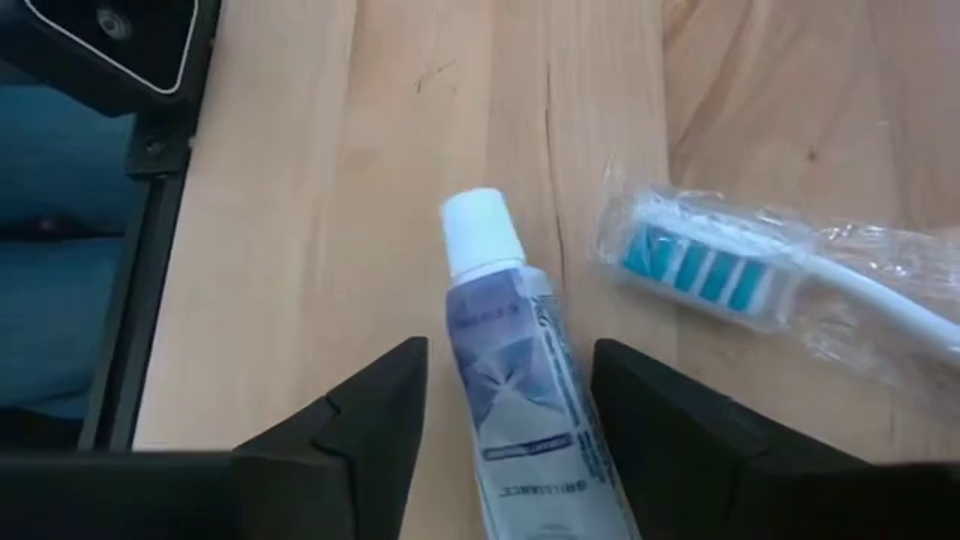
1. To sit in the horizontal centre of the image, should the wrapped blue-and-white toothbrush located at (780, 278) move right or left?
left
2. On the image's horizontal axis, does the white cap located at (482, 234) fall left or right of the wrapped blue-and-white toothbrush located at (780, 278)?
left
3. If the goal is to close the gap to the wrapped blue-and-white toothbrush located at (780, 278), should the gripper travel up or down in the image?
up
